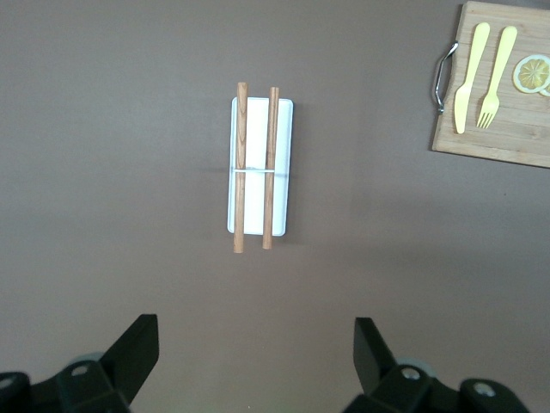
Find the depth of pixel 399,107. Answer in centimetres. Round it.
57 cm.
how far is pixel 352,25 from pixel 88,120 in real life
Answer in centimetres. Round it.
49 cm.
Quick one: depth of pixel 242,386 in centimetres? Round it.
66 cm.
I want to know how far pixel 88,120 is from the camera. Answer in centimetres. Round it.
59 cm.
Distance of pixel 302,177 from camera < 100 cm? (Y/N)
Y.
